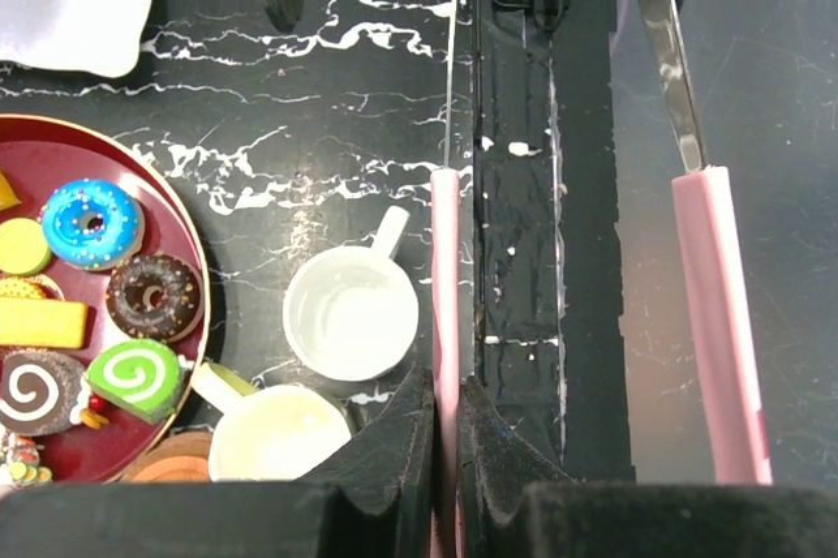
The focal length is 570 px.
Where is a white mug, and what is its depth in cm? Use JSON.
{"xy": [351, 299], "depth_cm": 37.5}
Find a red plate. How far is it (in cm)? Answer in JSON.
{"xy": [47, 153], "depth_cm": 44.4}
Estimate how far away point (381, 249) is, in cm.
38.2
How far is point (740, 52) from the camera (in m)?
0.52
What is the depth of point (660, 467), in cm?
46.2
